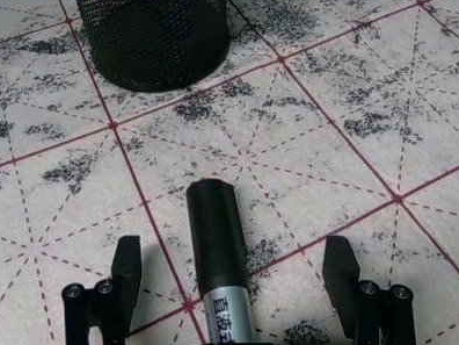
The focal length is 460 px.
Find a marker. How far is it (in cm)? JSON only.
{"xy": [218, 239], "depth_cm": 17.5}
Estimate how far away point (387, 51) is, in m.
0.261
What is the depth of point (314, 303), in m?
0.174
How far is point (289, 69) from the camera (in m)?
0.257
